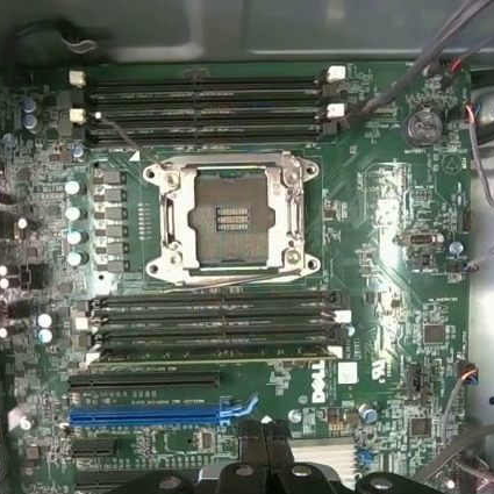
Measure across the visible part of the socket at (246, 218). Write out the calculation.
True span ≈ 8.4 cm
Endpoints: (161, 221), (304, 216)
Apparent span = sqrt((304 - 161)^2 + (221 - 216)^2) = 143 px
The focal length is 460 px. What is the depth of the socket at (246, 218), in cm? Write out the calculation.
Depth = focal length * true span / apparent span = 460 * 8.4 / 143 = 27.0 cm
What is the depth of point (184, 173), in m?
0.27
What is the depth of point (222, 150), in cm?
27.1
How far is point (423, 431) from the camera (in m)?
0.28
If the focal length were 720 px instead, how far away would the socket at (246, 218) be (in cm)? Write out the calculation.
Depth = focal length * true span / apparent span = 720 * 8.4 / 143 = 42.3 cm
